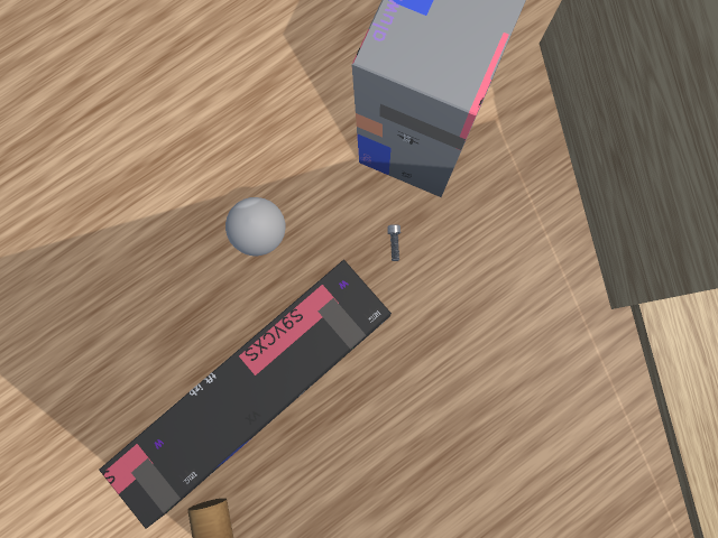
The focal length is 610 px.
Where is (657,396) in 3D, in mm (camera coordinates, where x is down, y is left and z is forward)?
(87, -204, 410)

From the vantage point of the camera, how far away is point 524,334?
423 mm

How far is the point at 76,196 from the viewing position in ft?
1.459

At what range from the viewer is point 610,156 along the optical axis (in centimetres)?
37.2

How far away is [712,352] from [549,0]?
11.09 inches

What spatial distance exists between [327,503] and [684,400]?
0.249 m

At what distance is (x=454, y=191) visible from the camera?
17.27 inches

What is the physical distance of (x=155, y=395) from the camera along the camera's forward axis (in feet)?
1.390

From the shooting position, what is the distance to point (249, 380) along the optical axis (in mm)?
385

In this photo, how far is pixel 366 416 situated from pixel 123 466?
0.507ft

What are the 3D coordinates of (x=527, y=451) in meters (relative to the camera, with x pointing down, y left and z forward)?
(0.124, -0.115, 0.412)

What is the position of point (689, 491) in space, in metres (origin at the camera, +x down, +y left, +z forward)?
(0.146, -0.217, 0.394)

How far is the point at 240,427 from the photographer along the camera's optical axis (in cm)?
38.1

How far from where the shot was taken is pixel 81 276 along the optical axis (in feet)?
1.432

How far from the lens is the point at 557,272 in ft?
1.405
